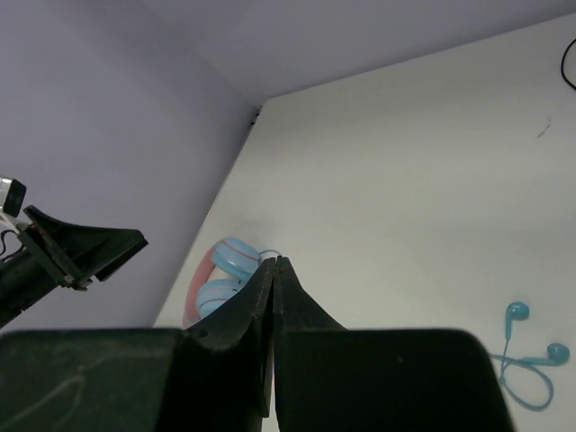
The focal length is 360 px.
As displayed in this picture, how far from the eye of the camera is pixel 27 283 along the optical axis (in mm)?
392

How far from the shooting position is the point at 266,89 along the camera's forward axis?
903 mm

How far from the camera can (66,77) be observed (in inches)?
27.50

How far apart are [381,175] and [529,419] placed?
1.138ft

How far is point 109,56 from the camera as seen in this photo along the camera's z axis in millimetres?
745

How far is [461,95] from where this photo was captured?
0.512 m

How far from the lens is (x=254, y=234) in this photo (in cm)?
68.6

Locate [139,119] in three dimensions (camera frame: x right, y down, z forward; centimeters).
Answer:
(-33.7, -22.3, 79.5)

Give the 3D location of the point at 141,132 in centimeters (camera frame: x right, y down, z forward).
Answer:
(-33.5, -19.4, 80.0)

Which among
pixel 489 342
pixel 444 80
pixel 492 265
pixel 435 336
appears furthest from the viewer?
pixel 444 80

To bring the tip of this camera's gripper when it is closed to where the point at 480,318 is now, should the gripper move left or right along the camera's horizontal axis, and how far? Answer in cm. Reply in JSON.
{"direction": "right", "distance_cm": 19.9}

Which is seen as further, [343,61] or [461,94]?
[343,61]

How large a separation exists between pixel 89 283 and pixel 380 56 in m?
0.604

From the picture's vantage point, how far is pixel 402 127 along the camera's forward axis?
1.839 ft

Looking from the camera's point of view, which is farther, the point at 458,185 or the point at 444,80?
the point at 444,80

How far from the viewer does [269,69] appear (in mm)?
829

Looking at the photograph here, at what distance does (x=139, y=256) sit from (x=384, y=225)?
585mm

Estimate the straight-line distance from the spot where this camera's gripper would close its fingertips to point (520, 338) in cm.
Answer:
29.9

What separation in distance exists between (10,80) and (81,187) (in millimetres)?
223

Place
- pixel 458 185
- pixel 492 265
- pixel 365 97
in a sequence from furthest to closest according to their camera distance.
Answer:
1. pixel 365 97
2. pixel 458 185
3. pixel 492 265

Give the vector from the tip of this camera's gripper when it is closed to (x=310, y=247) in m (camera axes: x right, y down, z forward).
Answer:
(0.038, 0.028, 0.421)

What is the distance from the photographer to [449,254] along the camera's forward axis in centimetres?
41.2

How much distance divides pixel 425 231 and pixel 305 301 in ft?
1.281

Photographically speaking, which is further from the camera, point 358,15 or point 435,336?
point 358,15

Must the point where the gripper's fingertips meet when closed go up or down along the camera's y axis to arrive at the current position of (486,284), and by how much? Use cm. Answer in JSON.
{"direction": "down", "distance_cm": 5.0}

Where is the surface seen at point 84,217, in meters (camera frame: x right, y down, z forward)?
(-0.429, -0.003, 0.736)

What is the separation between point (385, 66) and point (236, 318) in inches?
27.25
